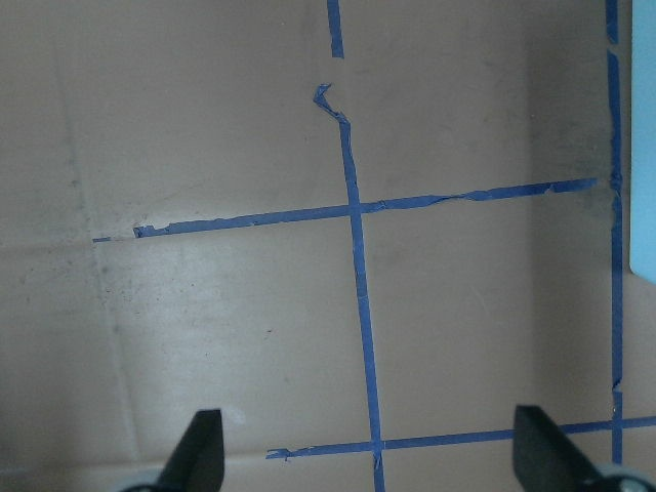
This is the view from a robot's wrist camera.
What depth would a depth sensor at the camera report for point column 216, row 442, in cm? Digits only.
13.7
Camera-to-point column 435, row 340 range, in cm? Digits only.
46.1
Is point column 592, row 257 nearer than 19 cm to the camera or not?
no
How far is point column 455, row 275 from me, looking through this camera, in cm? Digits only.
45.0
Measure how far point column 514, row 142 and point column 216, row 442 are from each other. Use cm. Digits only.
38.0
